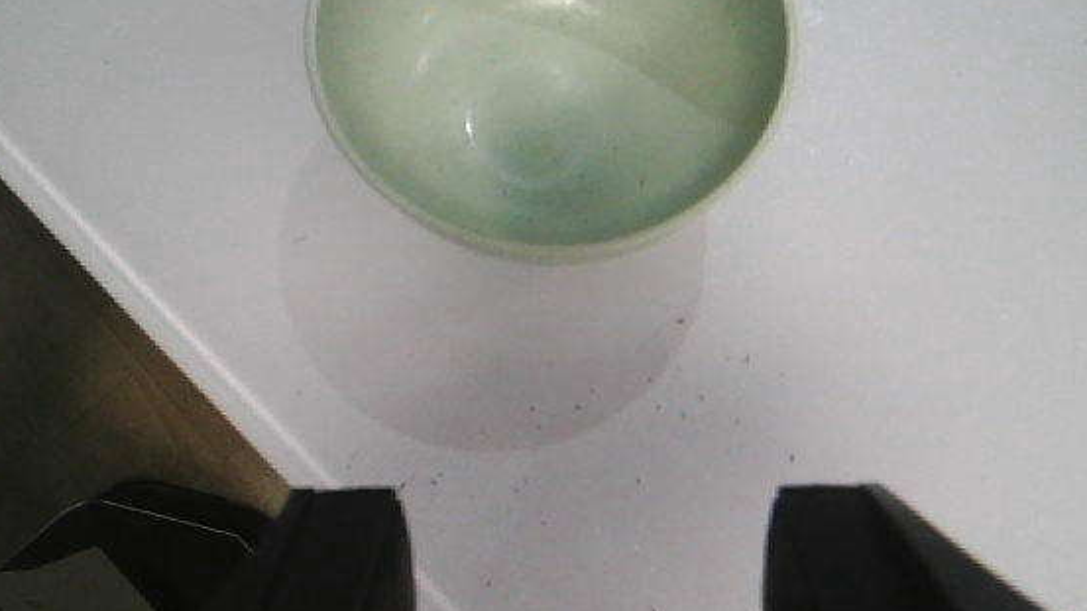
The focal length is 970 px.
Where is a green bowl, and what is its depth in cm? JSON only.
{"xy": [547, 38], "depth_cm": 31.1}
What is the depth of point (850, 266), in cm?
31.2
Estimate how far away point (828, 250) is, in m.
0.314
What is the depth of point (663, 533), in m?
0.286
